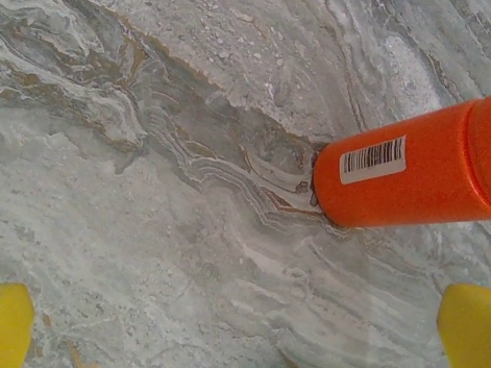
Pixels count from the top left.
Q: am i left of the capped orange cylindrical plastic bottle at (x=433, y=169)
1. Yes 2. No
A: 1.
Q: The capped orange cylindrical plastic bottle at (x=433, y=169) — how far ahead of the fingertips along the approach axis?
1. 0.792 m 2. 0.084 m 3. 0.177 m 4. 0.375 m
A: 2.
